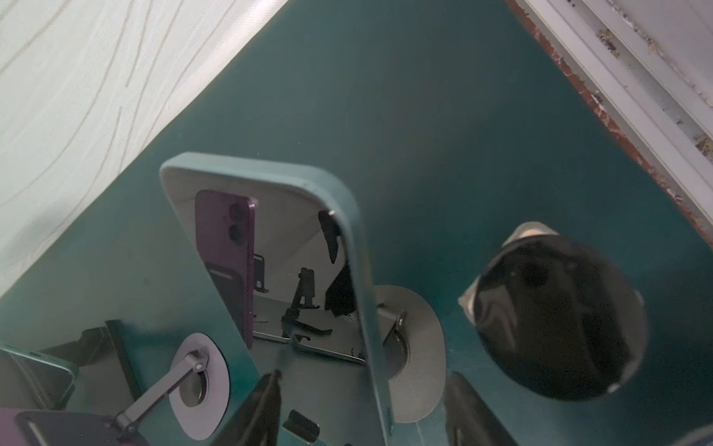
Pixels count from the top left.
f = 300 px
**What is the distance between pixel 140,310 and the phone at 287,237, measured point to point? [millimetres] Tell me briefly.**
The direct distance between pixel 140,310 and the phone at 287,237 works out to 367 millimetres.

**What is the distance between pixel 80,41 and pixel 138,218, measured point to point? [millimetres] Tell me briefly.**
The direct distance between pixel 80,41 and pixel 138,218 works out to 181 millimetres.

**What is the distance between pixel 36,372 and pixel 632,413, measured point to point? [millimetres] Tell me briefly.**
The direct distance between pixel 36,372 and pixel 632,413 works out to 429 millimetres.

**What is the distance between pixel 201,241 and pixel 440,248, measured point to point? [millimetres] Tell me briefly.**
The direct distance between pixel 201,241 and pixel 440,248 works out to 149 millimetres.

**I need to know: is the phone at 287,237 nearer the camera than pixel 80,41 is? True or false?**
True.

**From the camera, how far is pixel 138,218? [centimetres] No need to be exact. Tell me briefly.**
The z-distance from the camera to pixel 138,218 is 38 centimetres.

